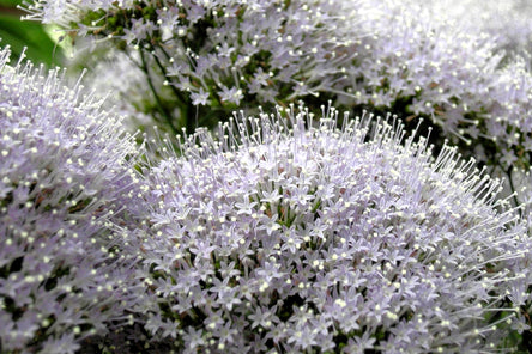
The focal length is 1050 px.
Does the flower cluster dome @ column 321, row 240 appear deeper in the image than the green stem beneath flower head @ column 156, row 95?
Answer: no
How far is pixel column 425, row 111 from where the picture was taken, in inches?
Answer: about 9.4 inches
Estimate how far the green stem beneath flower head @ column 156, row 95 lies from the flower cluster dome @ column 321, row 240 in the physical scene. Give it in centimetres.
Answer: about 6.9 centimetres
